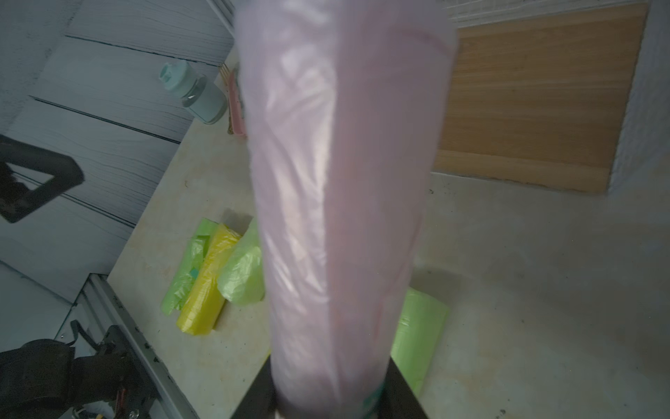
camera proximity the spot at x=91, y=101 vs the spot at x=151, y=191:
The spot at x=91, y=101.
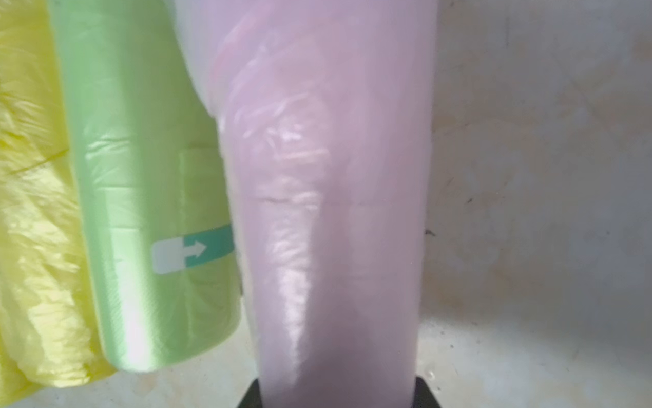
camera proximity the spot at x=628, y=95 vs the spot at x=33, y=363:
The spot at x=628, y=95.
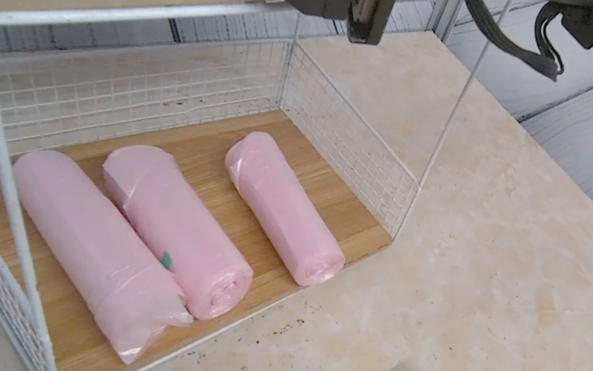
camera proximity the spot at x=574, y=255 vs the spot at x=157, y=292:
The spot at x=157, y=292.
